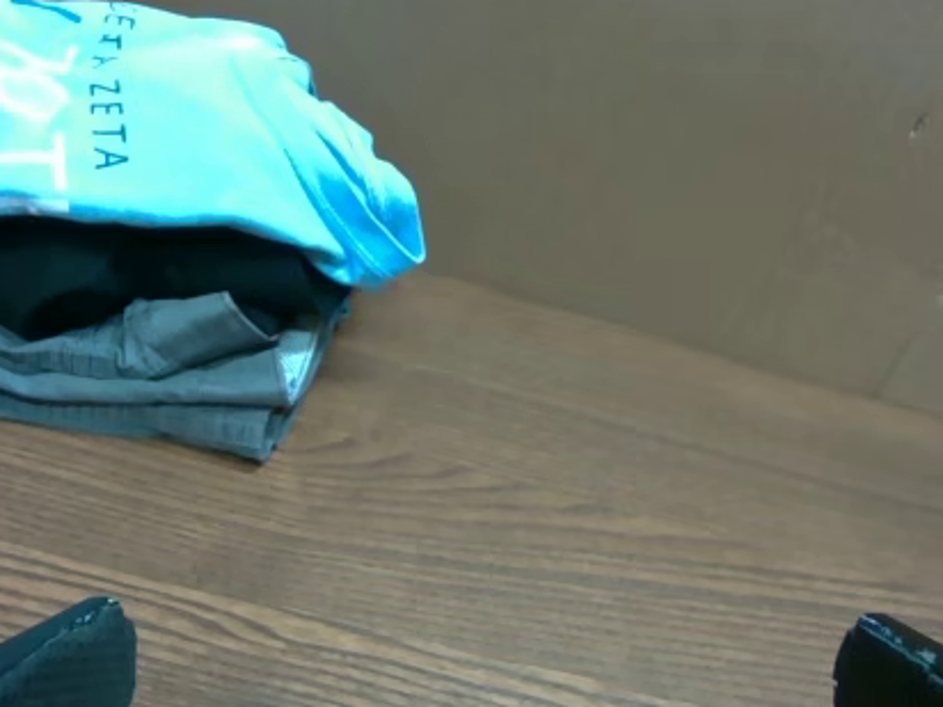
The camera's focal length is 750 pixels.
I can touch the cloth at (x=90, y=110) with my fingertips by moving 0.186 m left, 0.033 m up and 0.292 m forward.
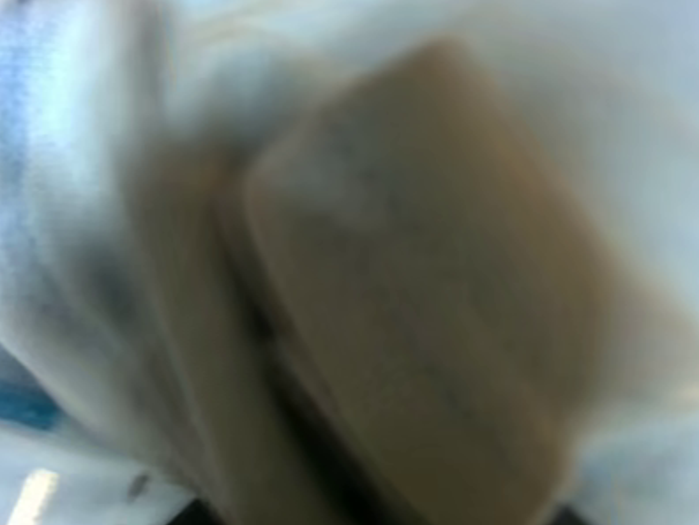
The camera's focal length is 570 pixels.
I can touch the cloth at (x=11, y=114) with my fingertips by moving 0.061 m left, 0.057 m up and 0.025 m forward.
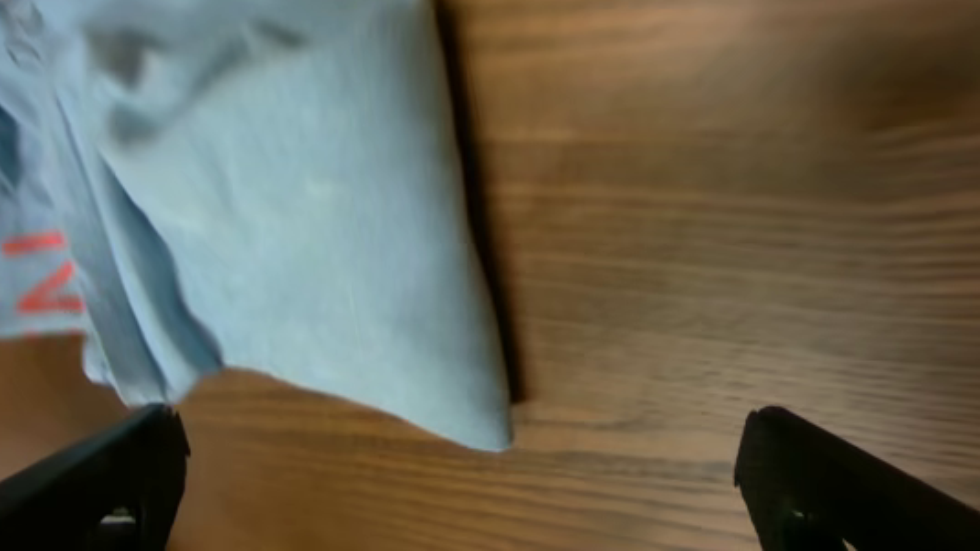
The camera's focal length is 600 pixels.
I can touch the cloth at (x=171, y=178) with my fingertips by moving 0.098 m left, 0.001 m up and 0.113 m forward.
